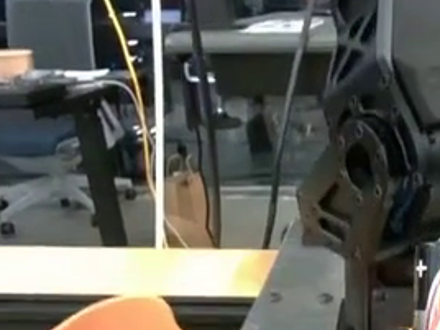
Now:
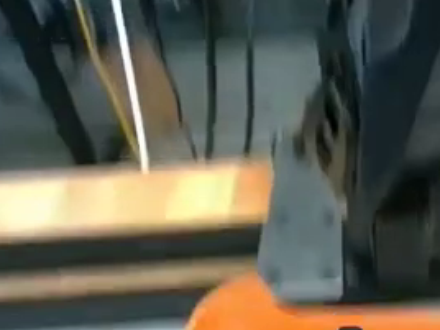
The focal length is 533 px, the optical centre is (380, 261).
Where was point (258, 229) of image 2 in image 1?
[248, 305]
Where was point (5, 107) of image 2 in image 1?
[61, 218]
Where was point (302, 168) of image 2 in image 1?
[308, 250]
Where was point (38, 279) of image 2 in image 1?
out of view
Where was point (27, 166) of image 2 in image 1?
hidden
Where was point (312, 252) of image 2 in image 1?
out of view
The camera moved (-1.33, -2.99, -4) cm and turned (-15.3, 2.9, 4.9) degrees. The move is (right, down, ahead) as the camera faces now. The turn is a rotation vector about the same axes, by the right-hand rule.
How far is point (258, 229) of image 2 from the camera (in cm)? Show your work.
Same point in image 1: (248, 305)
Lens distortion: small
Corrected for the turn = (248, 305) rotated by (15.3, -2.9, -4.9) degrees = (215, 174)
Parallax in y = 174 - 229 = -55 px
Pixels from centre = 174 - 261 = -87 px
Depth = (focal length * move down - pixels from centre * move ahead) / parallax = (533 * (-2.99) - (-87) * (-4)) / (-55) = (-1593.67 - 348) / (-55) = -1941.67 / (-55) = 35.3 cm
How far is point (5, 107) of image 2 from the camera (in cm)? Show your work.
Same point in image 1: (61, 218)
Lens distortion: too large to triangulate
Depth ≈ 242.0 cm
